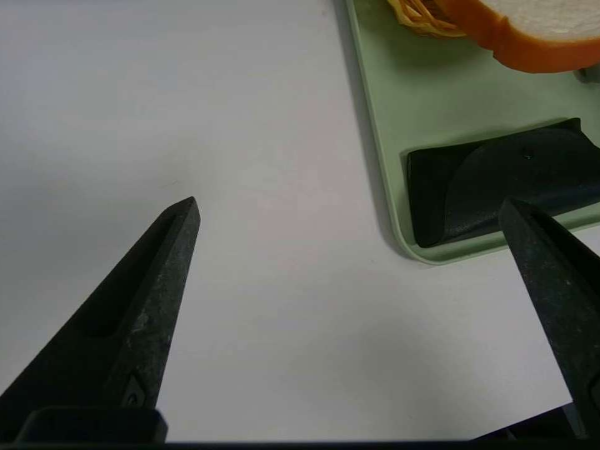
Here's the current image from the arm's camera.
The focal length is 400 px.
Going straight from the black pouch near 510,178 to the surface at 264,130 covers one hundred seventy-eight millimetres.
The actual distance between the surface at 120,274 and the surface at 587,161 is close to three hundred thirty-two millimetres.
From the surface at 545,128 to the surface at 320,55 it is one hundred seventy-seven millimetres.
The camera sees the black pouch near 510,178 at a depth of two hundred seventy-nine millimetres.
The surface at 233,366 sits two hundred seventy-eight millimetres from the camera.
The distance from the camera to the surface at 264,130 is two hundred eighty-eight millimetres.
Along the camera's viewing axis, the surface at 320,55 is two hundred ninety-eight millimetres out.
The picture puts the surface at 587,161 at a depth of two hundred ninety-three millimetres.
